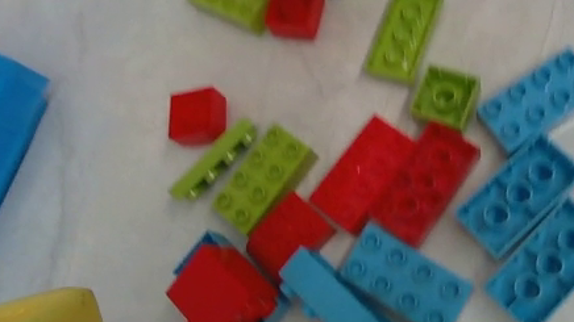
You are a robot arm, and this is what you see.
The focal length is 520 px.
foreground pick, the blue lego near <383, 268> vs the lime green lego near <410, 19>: the blue lego
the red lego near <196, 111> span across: 35 mm
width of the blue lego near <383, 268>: 31 mm
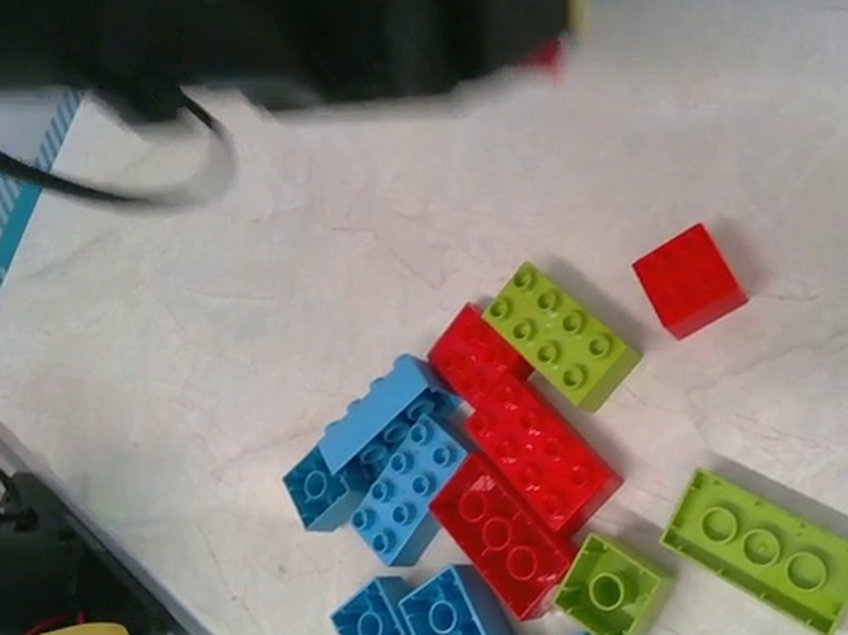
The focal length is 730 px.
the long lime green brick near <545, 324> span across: 31 mm
